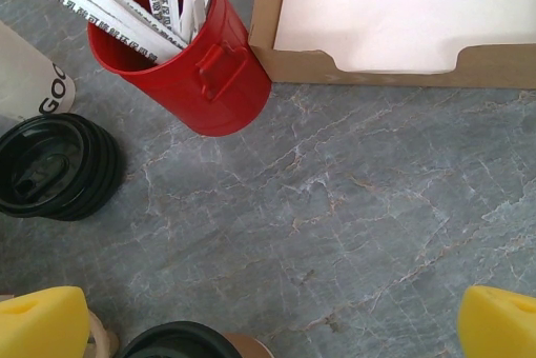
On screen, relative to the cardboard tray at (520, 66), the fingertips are lower.
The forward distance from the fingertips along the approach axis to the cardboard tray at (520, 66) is 19 centimetres.
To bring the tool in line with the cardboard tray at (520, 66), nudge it right.
